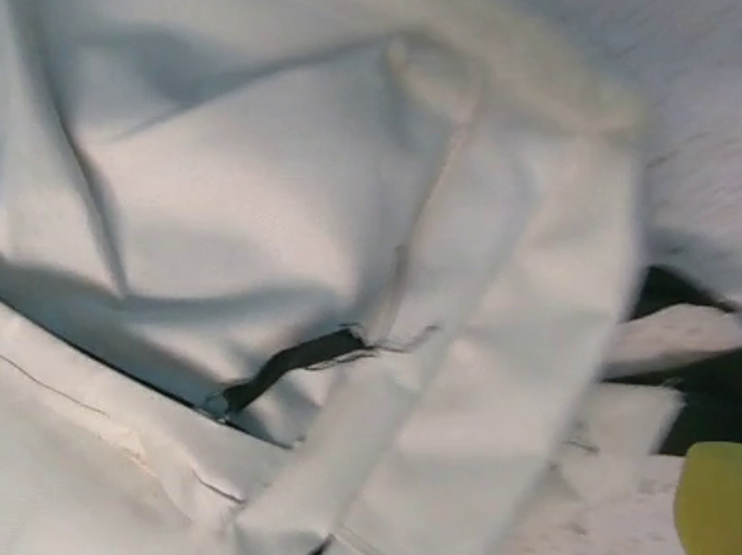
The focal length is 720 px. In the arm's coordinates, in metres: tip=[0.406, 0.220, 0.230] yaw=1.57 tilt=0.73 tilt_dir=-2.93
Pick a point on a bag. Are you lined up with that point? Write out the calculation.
Bag: at (228, 224)
Going straight down, the gripper lands at: (411, 429)
Gap right in the image ≈ -0.055 m
Gap up in the image ≈ 0.068 m
Image right, in the arm's axes = (cos(yaw), sin(yaw)) = (cos(1.57), sin(1.57)) = (0.001, 1.000)
Image up, in the arm's axes = (-sin(yaw), cos(yaw)) = (-1.000, 0.001)
Move = gap right * image right + gap up * image up = -0.055 * (0.001, 1.000) + 0.068 * (-1.000, 0.001) = (-0.068, -0.055) m
Target = tip + move = (0.406, 0.220) + (-0.068, -0.055) = (0.338, 0.165) m
Distance to move = sqrt((-0.068)^2 + (-0.055)^2) = 0.087 m
Lined up (within 0.02 m)? 0.087 >= 0.02, so no
